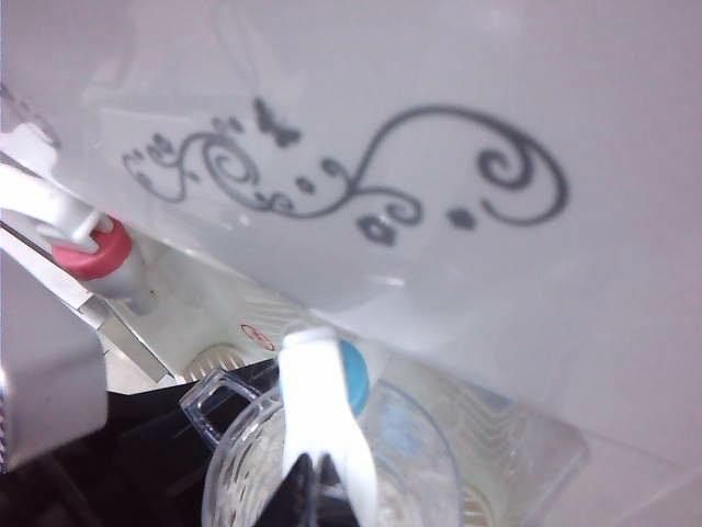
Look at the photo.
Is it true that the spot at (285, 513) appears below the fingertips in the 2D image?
yes
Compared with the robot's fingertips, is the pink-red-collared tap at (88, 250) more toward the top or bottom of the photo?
top
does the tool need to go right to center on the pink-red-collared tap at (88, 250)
no
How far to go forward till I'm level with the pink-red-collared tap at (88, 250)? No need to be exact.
0.09 metres
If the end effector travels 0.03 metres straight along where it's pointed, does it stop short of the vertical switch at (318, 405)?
no
